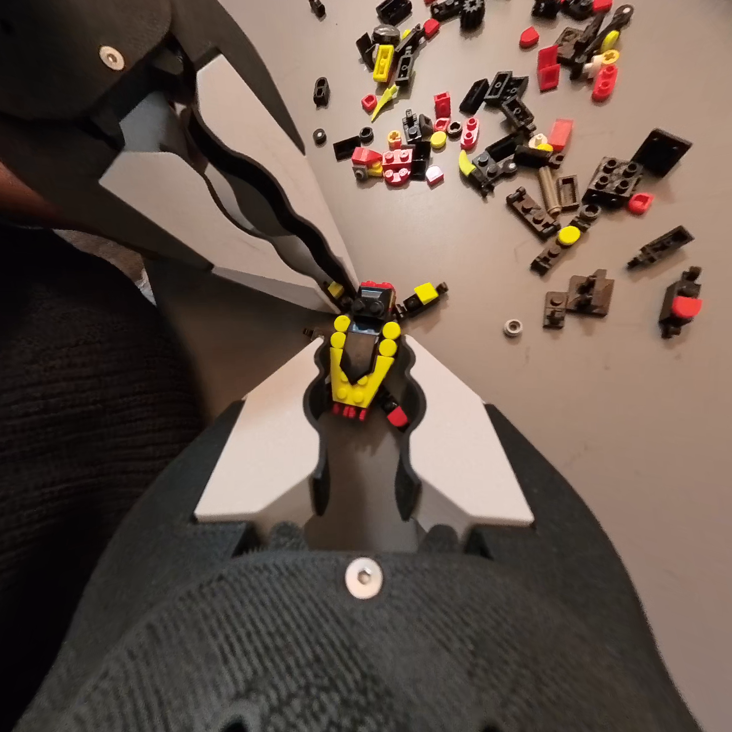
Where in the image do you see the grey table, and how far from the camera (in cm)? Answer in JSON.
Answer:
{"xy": [564, 412], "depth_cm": 13.4}

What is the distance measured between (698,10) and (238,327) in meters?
0.275

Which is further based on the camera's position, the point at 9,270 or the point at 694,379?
the point at 9,270

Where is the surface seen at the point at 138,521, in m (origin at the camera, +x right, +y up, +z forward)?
(-0.045, -0.031, 0.061)

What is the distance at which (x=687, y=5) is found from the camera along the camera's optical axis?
5.69 inches

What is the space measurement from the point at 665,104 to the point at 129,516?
252 millimetres

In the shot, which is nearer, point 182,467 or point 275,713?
point 275,713

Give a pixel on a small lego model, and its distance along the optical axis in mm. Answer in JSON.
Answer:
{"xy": [358, 356], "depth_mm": 138}

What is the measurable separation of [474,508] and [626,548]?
107mm

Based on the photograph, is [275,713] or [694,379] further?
[694,379]

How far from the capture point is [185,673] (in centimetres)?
4.1

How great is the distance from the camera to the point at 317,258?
0.152m

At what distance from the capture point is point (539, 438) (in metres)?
0.135

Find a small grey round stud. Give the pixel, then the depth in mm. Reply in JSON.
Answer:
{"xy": [513, 327], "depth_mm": 143}

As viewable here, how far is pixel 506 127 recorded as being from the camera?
159mm

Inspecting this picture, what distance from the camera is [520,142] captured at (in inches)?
6.04

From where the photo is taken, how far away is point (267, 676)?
4.0 cm

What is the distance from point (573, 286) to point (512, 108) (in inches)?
3.94

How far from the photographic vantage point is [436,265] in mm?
159

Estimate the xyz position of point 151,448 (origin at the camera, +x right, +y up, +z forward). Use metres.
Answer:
(-0.105, -0.041, 0.151)
